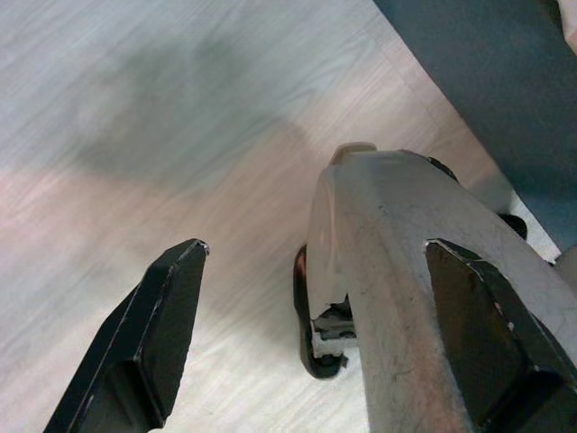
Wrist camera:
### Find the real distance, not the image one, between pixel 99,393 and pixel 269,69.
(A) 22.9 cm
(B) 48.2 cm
(B) 48.2 cm

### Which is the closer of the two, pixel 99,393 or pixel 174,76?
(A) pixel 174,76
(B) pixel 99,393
(B) pixel 99,393

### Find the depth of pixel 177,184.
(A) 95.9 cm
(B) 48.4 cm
(B) 48.4 cm

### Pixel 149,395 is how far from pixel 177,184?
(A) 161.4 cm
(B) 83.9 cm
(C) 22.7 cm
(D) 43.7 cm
(D) 43.7 cm

